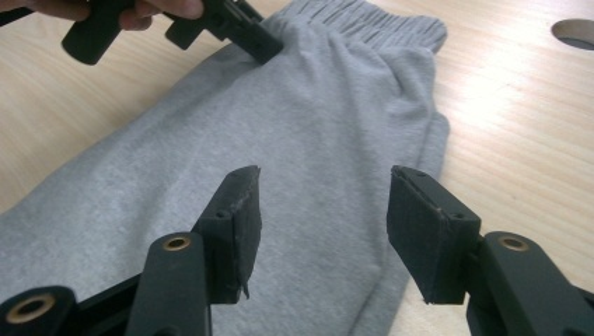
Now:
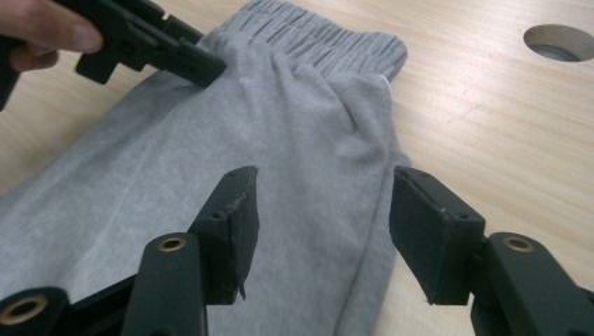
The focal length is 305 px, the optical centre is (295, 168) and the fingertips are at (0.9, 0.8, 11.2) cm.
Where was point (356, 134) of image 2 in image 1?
[403, 96]
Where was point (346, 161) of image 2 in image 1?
[395, 117]
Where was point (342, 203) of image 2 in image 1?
[391, 148]
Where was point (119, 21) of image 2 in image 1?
out of view
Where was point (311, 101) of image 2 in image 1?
[366, 68]
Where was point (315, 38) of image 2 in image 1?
[365, 21]
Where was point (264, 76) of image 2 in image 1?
[321, 50]
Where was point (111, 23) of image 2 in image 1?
out of view
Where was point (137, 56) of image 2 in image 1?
[223, 28]
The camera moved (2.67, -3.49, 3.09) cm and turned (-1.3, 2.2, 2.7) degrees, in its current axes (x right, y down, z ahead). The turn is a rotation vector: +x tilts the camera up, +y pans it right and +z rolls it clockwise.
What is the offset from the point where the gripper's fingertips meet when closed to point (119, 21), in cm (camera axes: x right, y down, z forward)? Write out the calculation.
Same point in image 1: out of view, so can't triangulate
Estimated depth ≈ 15.2 cm
Right of the camera = (x − centre x) × depth / focal length = (119 − 295) × 15.2 / 305 = -8.8 cm
Down from the camera = (y − centre y) × depth / focal length = (21 − 168) × 15.2 / 305 = -7.3 cm
Offset = (right, down, depth) − fingertips = (-8.8, -7.3, 15.2) − (0.9, 0.8, 11.2) = (-9.7, -8.1, 4.0) cm
Would closing now pinch that exact spot? no
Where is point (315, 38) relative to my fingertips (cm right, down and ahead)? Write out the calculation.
Same point in image 1: (365, 21)
Lens distortion: small
With the camera's turn undone = (365, 21) rotated by (1.3, -2.2, -2.7) degrees = (346, 11)
Parallax in x = 346 − 315 = 31 px
Pixels from centre = 346 − 295 = 51 px
Depth = (focal length × move right − pixels from centre × move ahead) / parallax = (305 × 2.67 − 51 × 3.09) / 31 = (814.35 − 157.59) / 31 = 656.76 / 31 = 21.2 cm
Right of the camera = (x − centre x) × depth / focal length = (315 − 295) × 21.2 / 305 = 1.4 cm
Down from the camera = (y − centre y) × depth / focal length = (38 − 168) × 21.2 / 305 = -9.0 cm
Offset = (right, down, depth) − fingertips = (1.4, -9.0, 21.2) − (0.9, 0.8, 11.2) = (0.5, -9.8, 10.0) cm
Would closing now pinch that exact spot? no
